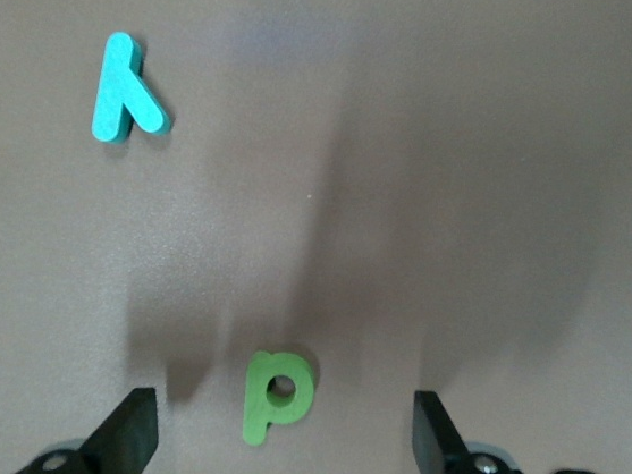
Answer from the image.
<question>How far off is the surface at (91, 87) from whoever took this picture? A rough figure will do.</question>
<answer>15 cm</answer>
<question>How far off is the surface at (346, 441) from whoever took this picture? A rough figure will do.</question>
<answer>16 cm</answer>
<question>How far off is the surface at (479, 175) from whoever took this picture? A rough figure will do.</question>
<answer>16 cm</answer>
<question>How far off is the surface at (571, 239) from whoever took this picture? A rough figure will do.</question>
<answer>16 cm</answer>
